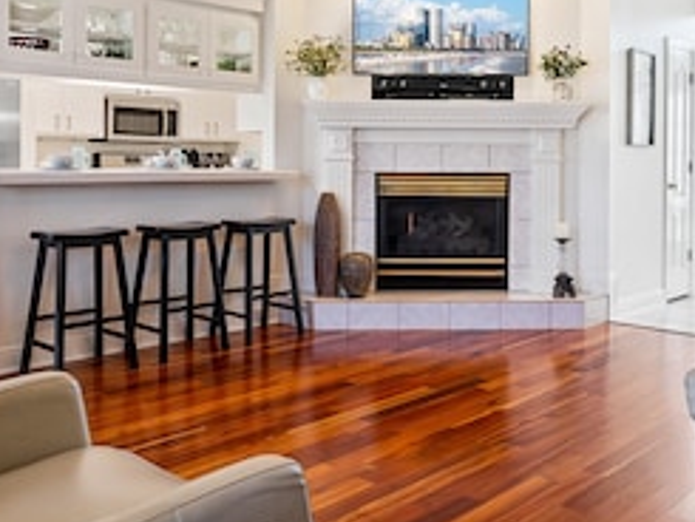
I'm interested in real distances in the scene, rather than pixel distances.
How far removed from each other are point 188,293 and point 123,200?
0.72 meters

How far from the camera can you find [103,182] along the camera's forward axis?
4.94 metres

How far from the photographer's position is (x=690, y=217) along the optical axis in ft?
23.0

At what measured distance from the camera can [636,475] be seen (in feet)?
9.72

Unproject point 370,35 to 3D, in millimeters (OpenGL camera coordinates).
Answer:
(172, 1624, -5880)

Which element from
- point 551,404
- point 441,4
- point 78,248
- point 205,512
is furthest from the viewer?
point 441,4

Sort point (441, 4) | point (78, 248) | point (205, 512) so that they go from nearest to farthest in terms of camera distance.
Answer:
point (205, 512), point (78, 248), point (441, 4)

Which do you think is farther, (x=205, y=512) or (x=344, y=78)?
(x=344, y=78)

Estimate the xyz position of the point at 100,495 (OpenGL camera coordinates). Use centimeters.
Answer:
(-47, -45, -163)

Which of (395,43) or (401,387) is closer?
(401,387)

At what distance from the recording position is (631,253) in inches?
242

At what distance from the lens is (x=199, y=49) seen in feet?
18.2

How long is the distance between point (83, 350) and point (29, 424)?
3.07 m

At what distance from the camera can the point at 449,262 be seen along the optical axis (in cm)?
609

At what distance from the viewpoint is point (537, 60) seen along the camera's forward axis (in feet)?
19.4

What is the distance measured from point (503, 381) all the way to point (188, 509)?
3259mm

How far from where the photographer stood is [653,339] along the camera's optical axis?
528 centimetres

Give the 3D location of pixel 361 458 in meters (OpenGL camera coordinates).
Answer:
(0.06, -0.74, -3.16)

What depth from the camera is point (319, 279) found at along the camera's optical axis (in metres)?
5.85

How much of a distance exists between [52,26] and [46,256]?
1.35 metres

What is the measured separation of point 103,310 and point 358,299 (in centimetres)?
169

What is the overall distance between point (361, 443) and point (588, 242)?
3.22 m

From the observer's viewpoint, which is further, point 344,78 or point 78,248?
point 344,78
